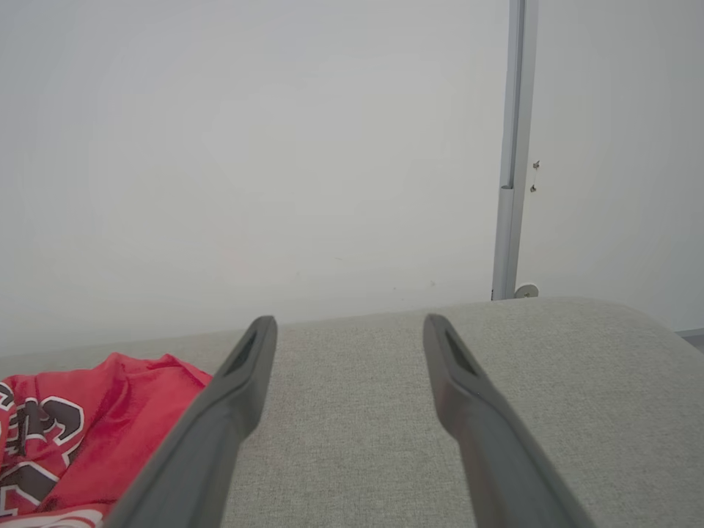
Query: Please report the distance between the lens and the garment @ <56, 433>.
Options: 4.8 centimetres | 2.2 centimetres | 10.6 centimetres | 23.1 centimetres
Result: 23.1 centimetres
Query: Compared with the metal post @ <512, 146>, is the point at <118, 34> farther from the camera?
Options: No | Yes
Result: No
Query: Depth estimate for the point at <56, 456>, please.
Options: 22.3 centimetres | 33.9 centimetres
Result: 22.3 centimetres
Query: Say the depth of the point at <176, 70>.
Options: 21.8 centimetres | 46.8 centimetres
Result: 46.8 centimetres
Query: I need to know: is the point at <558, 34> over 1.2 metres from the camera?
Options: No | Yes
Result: No
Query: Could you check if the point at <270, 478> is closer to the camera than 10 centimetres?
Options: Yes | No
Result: No
